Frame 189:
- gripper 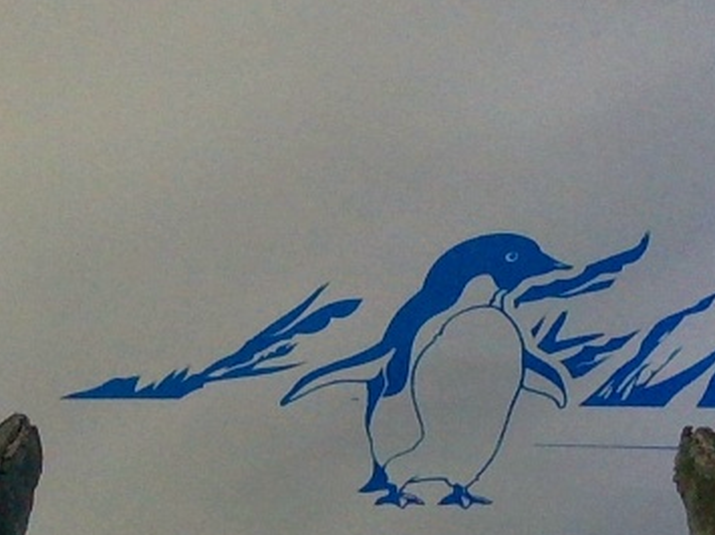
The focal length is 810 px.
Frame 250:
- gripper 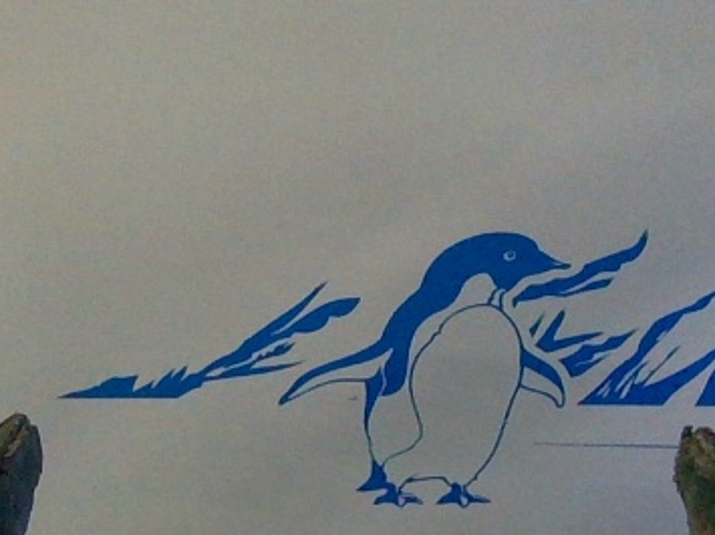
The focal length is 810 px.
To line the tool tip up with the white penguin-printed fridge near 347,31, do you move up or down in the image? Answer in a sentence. It's up.
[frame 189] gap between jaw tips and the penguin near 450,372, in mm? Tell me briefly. Something like 199 mm.
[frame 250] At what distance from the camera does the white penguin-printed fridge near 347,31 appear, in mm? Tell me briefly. Maybe 232 mm.
